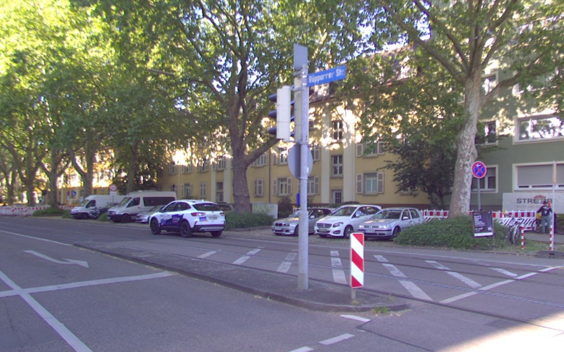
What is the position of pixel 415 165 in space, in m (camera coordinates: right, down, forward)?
(7.94, -0.58, 26.01)

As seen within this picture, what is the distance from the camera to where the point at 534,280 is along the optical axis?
888 centimetres

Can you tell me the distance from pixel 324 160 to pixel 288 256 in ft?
82.4

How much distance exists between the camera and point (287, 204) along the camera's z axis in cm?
3811

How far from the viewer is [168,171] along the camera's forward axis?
57.8 metres

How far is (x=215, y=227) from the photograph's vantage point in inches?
725

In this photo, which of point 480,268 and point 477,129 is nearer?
point 480,268

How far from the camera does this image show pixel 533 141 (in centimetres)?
2578

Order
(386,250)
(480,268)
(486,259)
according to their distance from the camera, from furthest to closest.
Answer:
(386,250)
(486,259)
(480,268)

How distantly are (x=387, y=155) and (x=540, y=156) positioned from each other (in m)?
10.8

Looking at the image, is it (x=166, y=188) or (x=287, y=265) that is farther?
(x=166, y=188)

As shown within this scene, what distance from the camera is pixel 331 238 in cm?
2034

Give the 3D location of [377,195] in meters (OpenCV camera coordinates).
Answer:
(7.49, 1.47, 34.13)

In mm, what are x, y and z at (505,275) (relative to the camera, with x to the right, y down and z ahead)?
(4913, 2118, 9443)

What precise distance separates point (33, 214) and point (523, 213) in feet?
181

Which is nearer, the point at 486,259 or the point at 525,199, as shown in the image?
the point at 486,259

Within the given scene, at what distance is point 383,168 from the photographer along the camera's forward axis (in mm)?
33943

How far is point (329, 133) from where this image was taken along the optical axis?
37886 mm

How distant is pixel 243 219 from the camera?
26.4m

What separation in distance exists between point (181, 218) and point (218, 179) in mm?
30400

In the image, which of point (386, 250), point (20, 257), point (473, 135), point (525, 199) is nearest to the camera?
point (20, 257)

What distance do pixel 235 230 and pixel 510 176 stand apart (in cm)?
1792

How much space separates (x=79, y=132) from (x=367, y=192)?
2242cm
